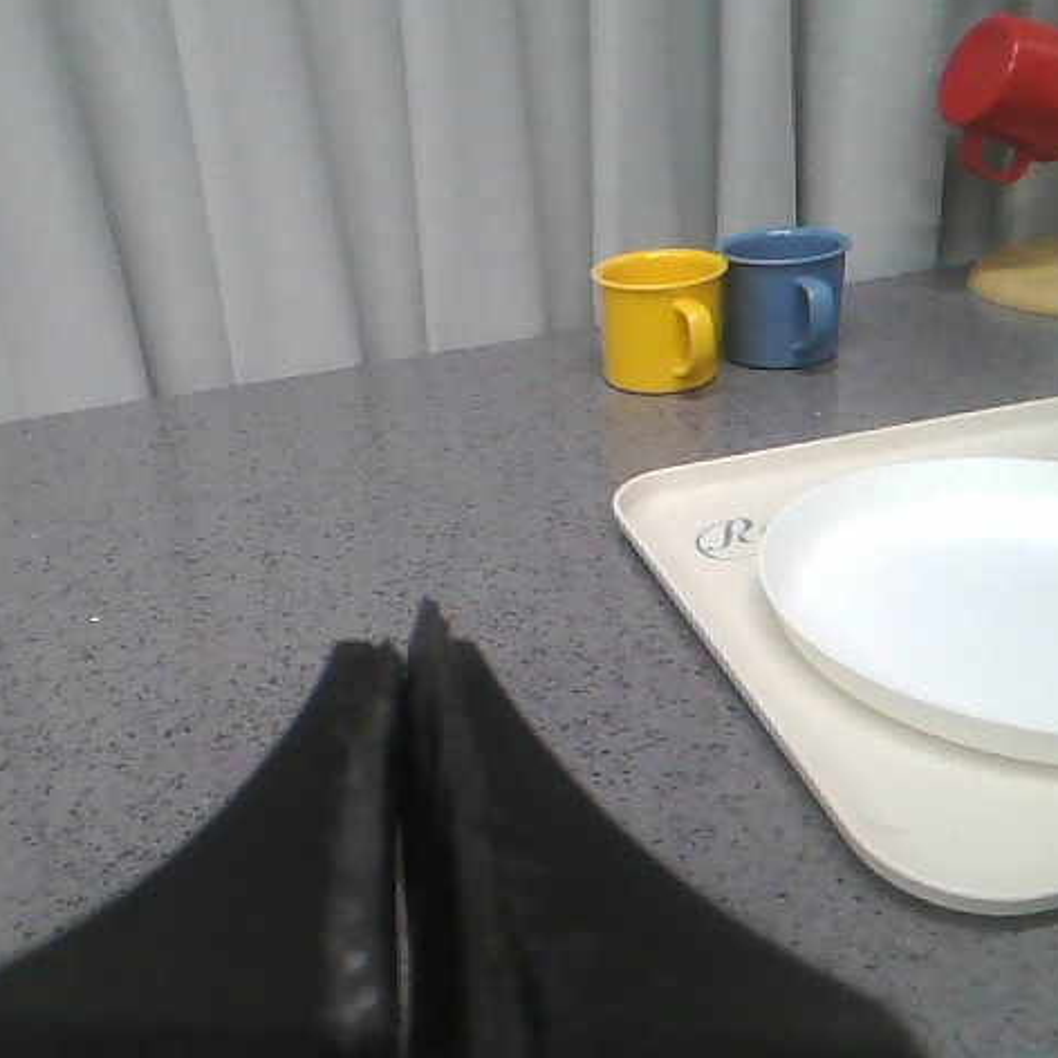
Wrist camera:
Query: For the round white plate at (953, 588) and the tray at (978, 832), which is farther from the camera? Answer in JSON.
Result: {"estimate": "round white plate"}
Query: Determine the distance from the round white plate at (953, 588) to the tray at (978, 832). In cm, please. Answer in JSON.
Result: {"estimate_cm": 12.8}
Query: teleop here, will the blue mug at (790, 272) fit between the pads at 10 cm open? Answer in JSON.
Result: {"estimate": true}
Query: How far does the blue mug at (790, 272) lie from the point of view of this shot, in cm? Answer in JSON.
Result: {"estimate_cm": 62.5}
